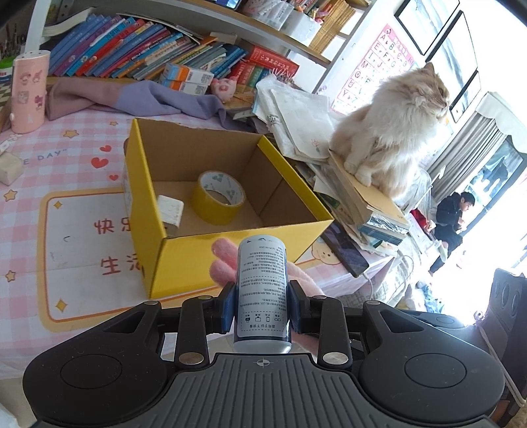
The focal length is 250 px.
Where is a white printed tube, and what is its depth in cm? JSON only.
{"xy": [262, 330], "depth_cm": 11.2}
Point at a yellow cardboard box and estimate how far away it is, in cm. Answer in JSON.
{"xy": [167, 155], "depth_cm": 36.1}
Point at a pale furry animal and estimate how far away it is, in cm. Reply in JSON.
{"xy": [379, 142], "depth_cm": 49.8}
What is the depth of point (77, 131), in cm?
37.2
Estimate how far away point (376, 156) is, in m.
0.535
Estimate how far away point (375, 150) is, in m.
0.533
